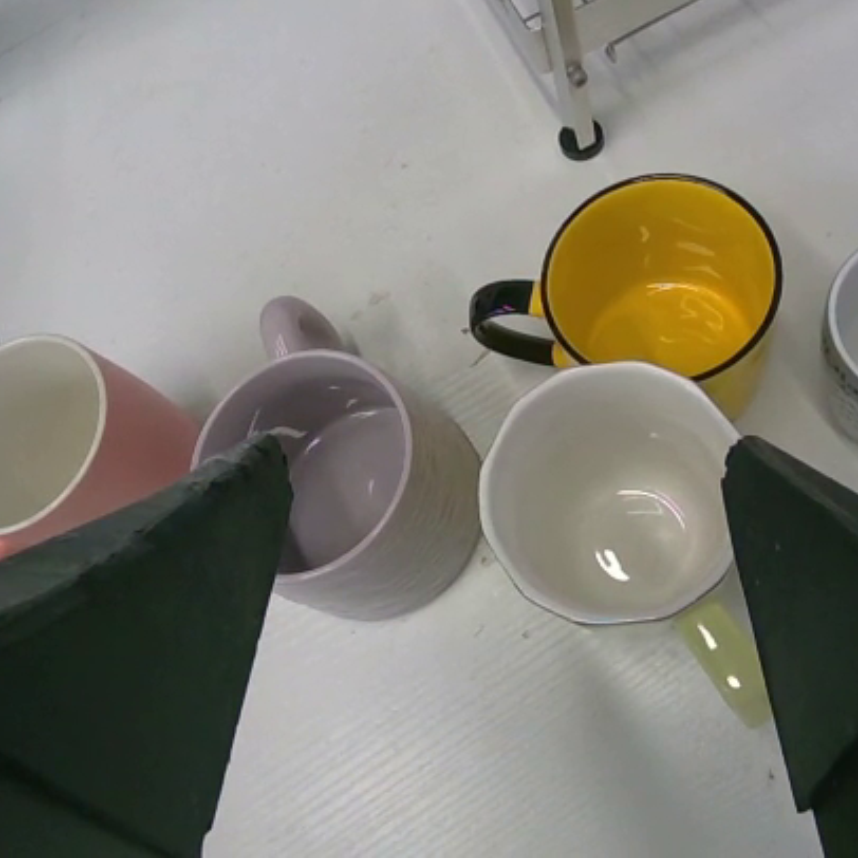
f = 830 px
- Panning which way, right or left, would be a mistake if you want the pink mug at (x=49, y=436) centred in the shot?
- right
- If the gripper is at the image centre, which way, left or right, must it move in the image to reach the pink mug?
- left
